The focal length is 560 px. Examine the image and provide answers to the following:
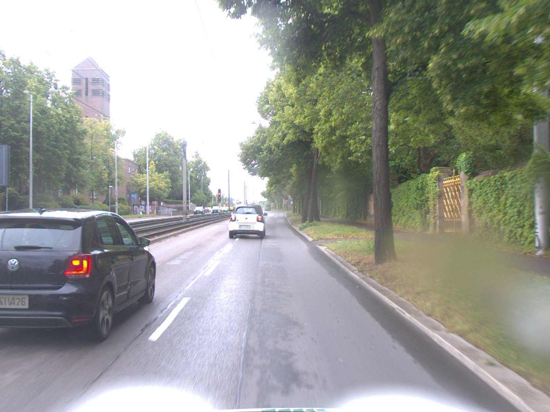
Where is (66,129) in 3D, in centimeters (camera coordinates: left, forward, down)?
(2201, 5862, -768)

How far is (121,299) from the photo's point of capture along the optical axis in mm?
6881

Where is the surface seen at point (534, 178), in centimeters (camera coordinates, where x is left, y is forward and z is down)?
(-702, 1498, -71)

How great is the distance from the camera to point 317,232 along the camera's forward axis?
26.6 metres

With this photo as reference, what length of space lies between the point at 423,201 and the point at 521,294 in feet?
61.2

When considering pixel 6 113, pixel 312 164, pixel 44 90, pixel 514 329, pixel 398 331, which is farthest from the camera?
pixel 44 90

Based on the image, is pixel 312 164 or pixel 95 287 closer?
pixel 95 287

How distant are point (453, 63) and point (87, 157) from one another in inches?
2947

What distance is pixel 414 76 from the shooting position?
1169 centimetres

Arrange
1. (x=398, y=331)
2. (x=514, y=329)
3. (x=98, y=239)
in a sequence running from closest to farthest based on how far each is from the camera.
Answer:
(x=98, y=239)
(x=514, y=329)
(x=398, y=331)

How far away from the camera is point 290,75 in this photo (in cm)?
1553

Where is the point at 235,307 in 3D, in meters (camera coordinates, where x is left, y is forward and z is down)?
(0.60, 8.36, 1.46)

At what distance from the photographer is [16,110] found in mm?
50702

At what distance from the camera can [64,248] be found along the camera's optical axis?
5304 mm

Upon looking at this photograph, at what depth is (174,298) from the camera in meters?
9.16

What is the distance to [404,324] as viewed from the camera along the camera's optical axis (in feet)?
23.3

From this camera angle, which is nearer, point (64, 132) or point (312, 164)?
point (312, 164)

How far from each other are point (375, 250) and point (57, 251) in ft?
36.0

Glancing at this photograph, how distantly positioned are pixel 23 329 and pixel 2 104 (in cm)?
4941

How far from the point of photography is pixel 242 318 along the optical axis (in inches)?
295

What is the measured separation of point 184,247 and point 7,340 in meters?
14.9

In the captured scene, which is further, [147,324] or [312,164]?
[312,164]

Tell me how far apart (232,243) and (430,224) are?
9.72 m
